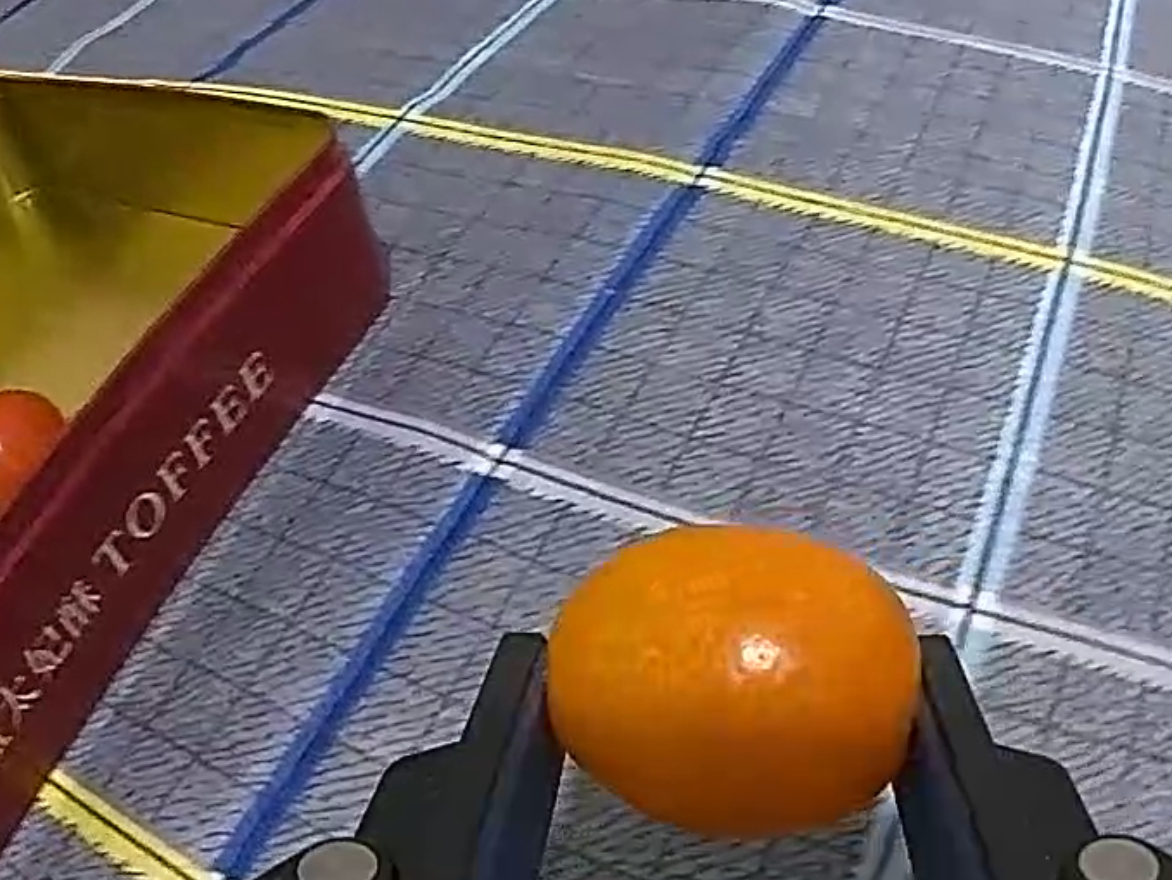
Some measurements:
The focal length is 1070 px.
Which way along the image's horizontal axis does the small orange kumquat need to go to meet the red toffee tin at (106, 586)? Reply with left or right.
left
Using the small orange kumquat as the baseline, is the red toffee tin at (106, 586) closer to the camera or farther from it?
farther
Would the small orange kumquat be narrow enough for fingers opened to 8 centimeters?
yes
